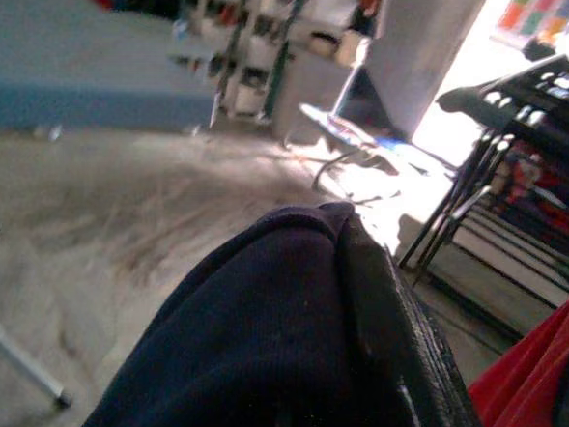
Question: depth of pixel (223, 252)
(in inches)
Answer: The depth is 3.4 inches.

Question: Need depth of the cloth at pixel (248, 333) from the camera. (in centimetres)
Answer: I'd estimate 6.3 centimetres.

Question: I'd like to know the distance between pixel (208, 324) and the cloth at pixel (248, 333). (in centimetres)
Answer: Around 0.9 centimetres.

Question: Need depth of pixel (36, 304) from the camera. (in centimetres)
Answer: Roughly 94.7 centimetres from the viewpoint.

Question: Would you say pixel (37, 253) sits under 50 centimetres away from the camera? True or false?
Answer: False

